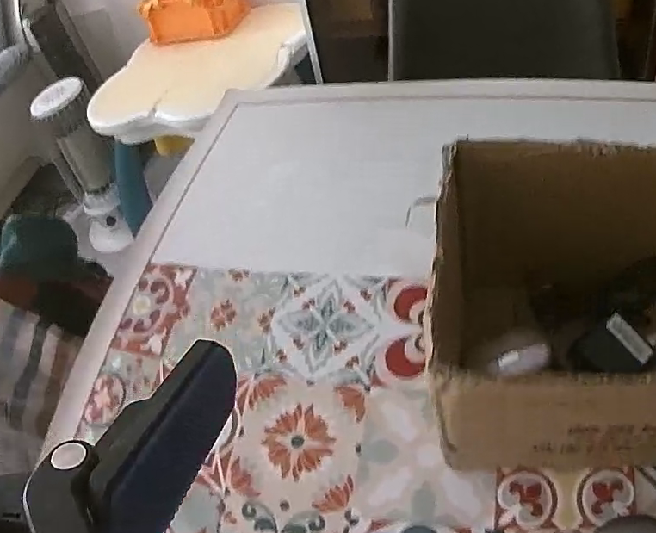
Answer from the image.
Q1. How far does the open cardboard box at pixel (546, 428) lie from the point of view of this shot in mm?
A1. 236 mm.

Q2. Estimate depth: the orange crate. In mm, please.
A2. 1334 mm.

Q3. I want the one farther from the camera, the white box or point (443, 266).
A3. I can't see the white box here.

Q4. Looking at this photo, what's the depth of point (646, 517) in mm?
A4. 247 mm.

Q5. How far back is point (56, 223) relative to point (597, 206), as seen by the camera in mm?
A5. 218 mm.

